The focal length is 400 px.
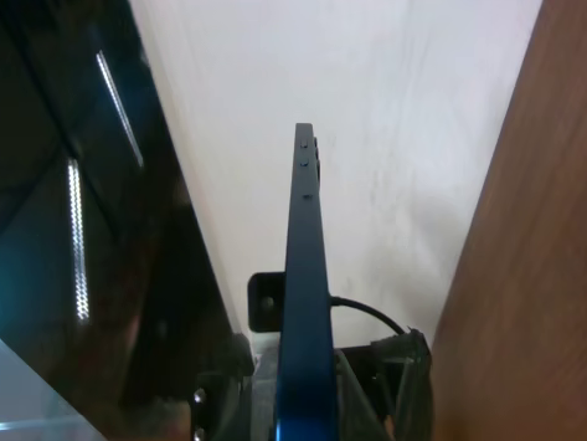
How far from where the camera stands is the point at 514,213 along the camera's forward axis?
0.45 metres

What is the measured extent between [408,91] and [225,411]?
0.36 m

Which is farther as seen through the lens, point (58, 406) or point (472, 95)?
point (58, 406)

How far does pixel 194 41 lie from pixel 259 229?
0.26 metres

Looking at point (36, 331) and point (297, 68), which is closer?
point (297, 68)

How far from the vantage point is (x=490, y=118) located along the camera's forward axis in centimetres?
45.3

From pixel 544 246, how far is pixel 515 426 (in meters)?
0.24

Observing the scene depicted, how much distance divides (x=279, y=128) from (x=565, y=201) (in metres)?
0.30

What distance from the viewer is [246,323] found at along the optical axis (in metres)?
0.72

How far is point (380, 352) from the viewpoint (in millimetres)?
264

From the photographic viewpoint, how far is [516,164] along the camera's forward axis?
43.6cm

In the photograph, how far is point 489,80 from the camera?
421 mm

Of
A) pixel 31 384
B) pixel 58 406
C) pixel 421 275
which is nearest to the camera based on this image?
pixel 421 275

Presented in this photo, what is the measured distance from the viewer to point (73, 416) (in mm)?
1032

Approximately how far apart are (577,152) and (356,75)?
0.715 feet

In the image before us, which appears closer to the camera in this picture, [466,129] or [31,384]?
[466,129]

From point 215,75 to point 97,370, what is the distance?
2.799 ft

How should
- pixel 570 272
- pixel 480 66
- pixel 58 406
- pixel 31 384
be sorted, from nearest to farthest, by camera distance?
pixel 570 272, pixel 480 66, pixel 31 384, pixel 58 406

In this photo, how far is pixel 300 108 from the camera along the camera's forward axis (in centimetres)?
44.0

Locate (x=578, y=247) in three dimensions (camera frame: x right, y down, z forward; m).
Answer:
(0.254, 0.024, 0.343)

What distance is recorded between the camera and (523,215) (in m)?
0.43

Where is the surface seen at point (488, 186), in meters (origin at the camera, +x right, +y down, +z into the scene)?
(0.251, -0.043, 0.506)

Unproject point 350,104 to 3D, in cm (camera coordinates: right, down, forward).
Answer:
(6.3, -12.6, 43.7)
